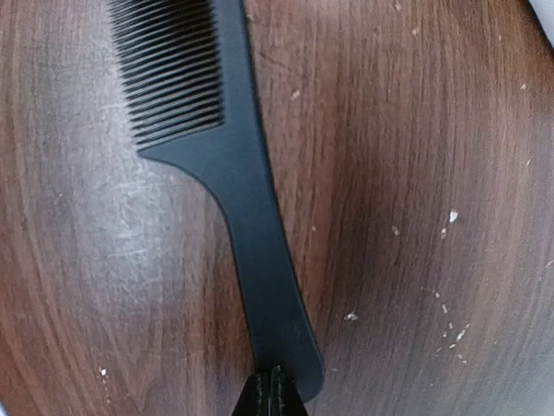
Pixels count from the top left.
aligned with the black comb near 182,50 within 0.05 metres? No.
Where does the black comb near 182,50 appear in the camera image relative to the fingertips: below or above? Above.
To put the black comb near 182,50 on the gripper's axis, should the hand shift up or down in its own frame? up
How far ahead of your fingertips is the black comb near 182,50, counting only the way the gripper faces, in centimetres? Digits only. 1.8
